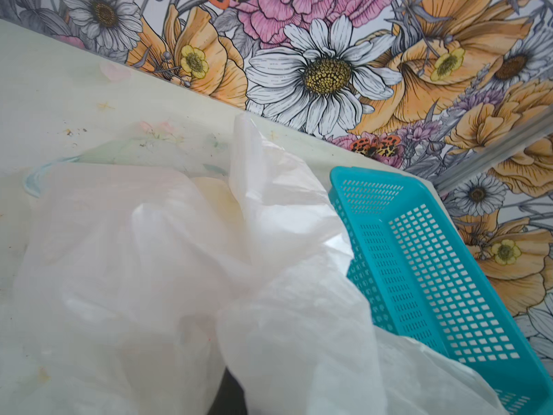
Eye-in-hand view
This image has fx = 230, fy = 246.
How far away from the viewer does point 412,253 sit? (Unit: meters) Around 0.513 m.
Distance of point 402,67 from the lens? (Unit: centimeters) That's 52.9 cm.
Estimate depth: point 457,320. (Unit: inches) Point 457,320 sits about 18.0 in away.
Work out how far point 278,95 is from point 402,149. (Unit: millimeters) Estimated: 415 mm.
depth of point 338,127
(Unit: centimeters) The depth is 64.1 cm.
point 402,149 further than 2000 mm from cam no
